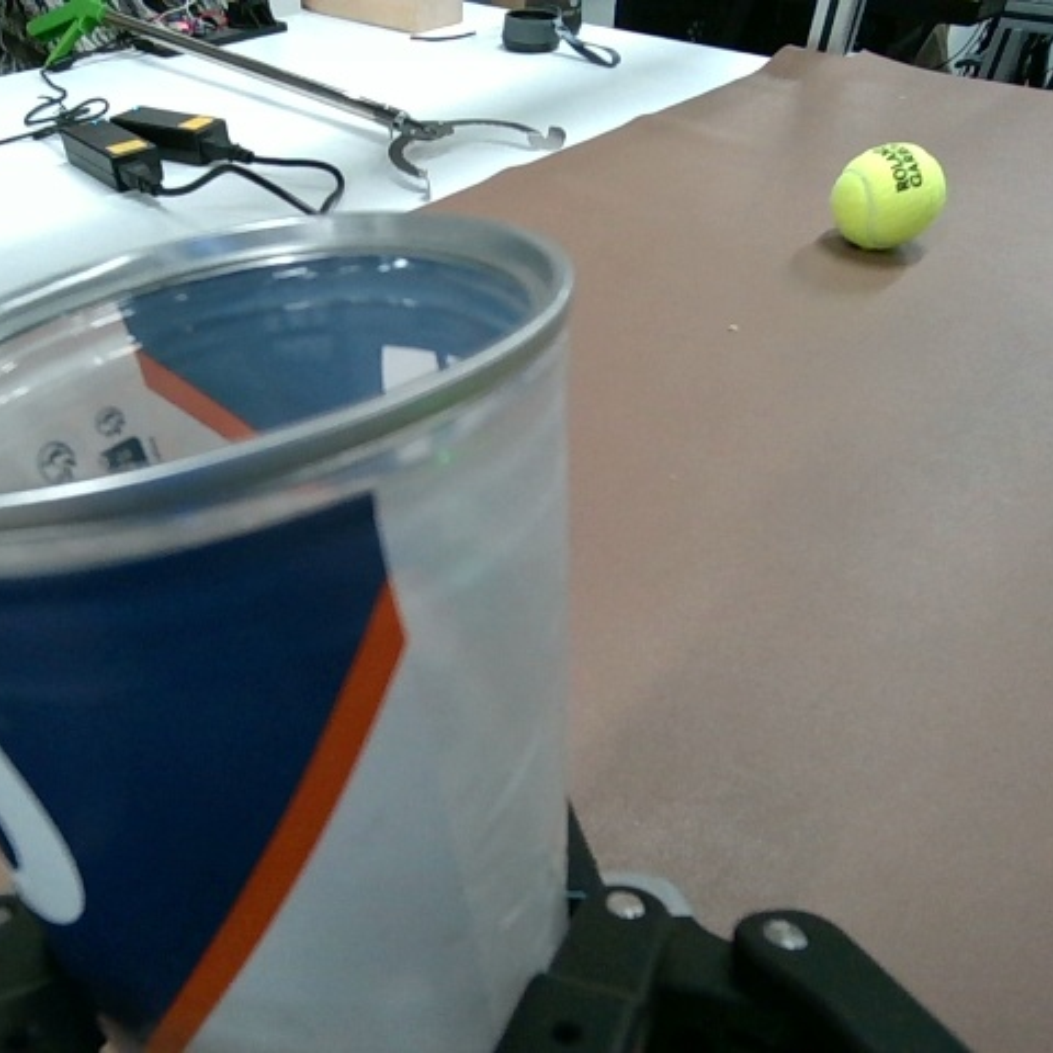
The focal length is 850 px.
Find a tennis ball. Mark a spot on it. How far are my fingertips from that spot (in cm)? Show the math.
Where the fingertips would meet: pixel (374, 857), depth ≈ 16.4 cm
Tennis ball: pixel (891, 191), depth ≈ 55.5 cm
Forward = object depth − fingertip depth = 55.5 − 16.4 = 39.1 cm
Right of the fingertips ≈ 31.6 cm
Down from the fingertips ≈ -28.9 cm
Distance = √(forward² + right² + down²) = √(39.1² + 31.6² + (-28.9)²) = 58.0 cm
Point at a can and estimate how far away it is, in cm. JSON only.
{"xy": [189, 531], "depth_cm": 6.8}
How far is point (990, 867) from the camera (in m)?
0.261
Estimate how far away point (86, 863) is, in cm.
8.4
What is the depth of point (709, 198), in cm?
66.8
